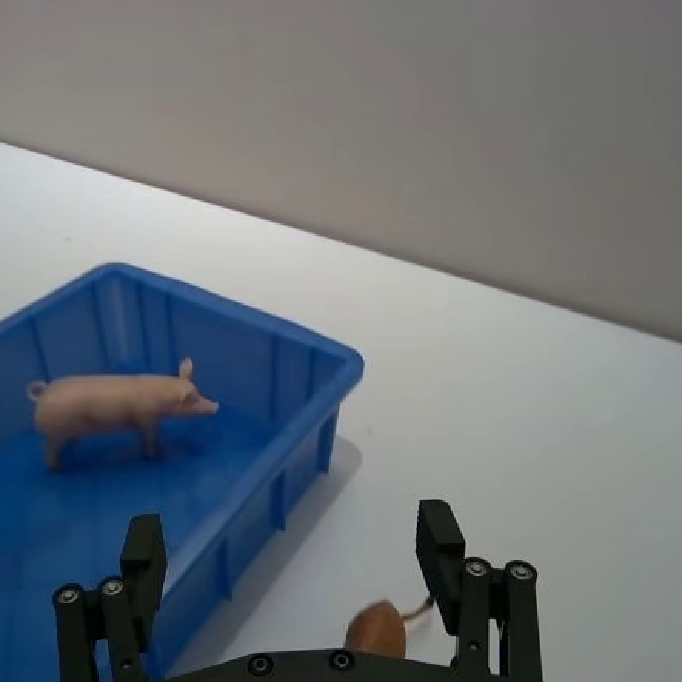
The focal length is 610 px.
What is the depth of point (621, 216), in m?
0.425
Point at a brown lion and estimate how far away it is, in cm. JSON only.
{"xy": [374, 628], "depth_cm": 21.8}
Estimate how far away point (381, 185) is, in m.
0.512
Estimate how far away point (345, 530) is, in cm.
30.8
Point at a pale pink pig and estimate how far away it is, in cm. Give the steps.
Location: (114, 414)
Edge pixels: (36, 426), (213, 400)
Apparent span = sqrt((213 - 36)^2 + (426 - 400)^2) = 179 px
Physical span ≈ 9.2 cm
Depth = focal length * physical span / apparent span = 610 * 9.2 / 179 = 31.4 cm
